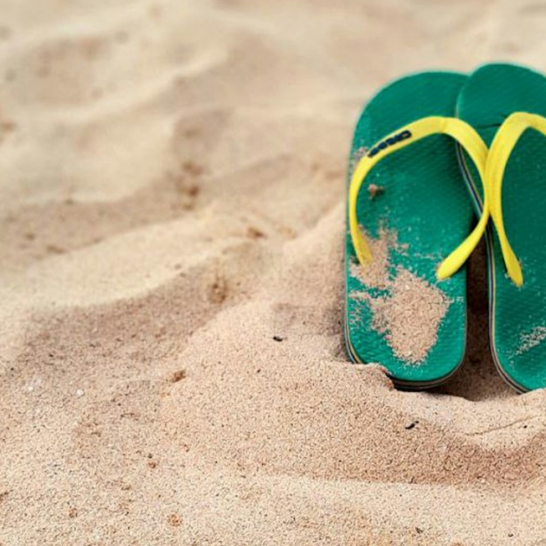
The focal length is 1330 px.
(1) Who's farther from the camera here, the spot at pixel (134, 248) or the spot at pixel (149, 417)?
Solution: the spot at pixel (134, 248)
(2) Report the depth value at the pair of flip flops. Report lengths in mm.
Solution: 981 millimetres
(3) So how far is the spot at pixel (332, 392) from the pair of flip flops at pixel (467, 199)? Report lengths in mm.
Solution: 221 millimetres
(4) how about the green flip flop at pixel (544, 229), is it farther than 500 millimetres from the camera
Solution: yes
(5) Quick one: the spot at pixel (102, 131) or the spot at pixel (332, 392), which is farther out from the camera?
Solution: the spot at pixel (102, 131)
